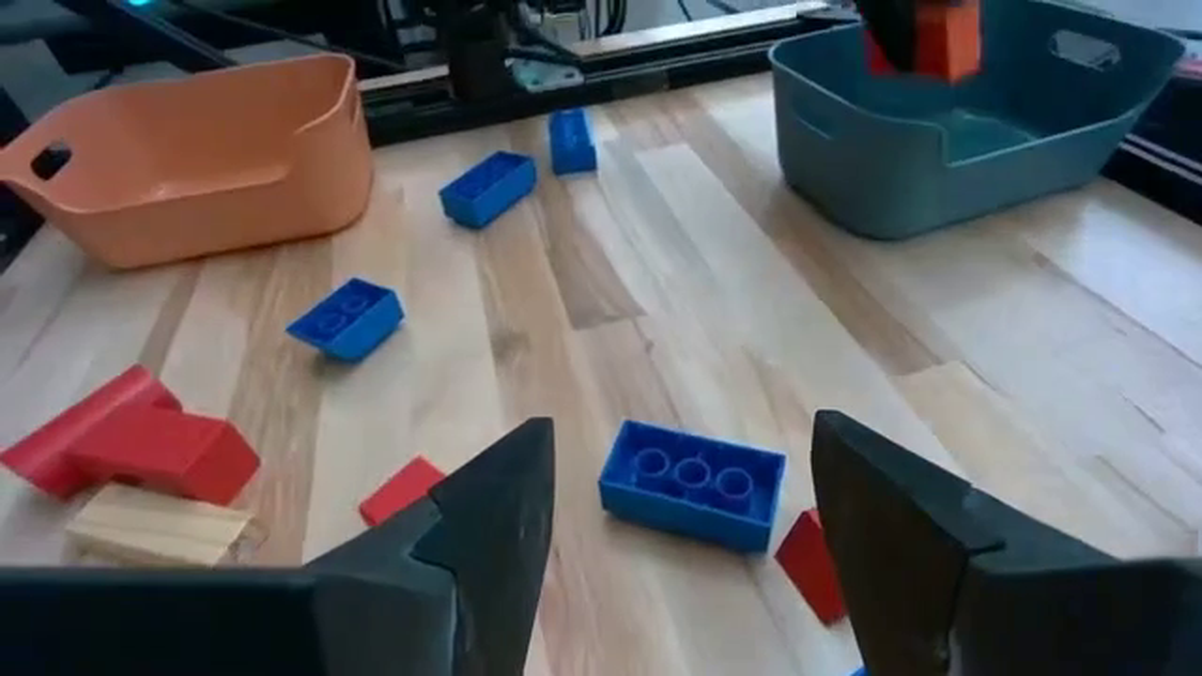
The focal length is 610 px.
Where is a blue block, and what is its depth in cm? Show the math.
Location: (690, 485)
Edges: (604, 467), (776, 506)
Size in the image = sqrt((776 - 604)**2 + (506 - 467)**2) = 176 px
Real size ~ 6.5 cm
Depth = focal length * real size / size in the image = 610 * 6.5 / 176 = 22.5 cm
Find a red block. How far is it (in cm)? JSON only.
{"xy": [410, 476], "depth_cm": 22.7}
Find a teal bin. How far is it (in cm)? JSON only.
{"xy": [911, 151], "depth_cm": 30.6}
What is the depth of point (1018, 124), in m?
0.432
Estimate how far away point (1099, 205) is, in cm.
36.5
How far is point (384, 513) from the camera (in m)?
0.216
